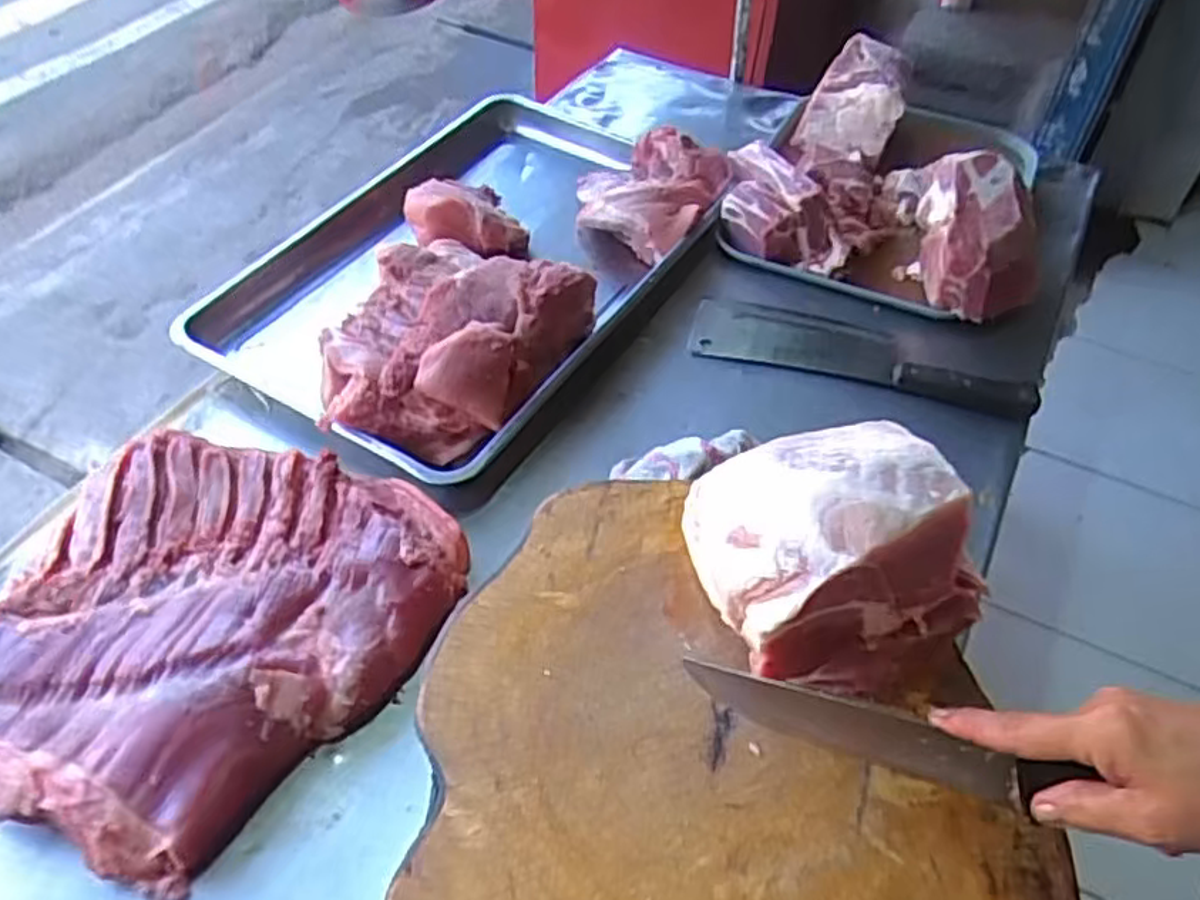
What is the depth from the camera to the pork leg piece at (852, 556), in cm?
56.8
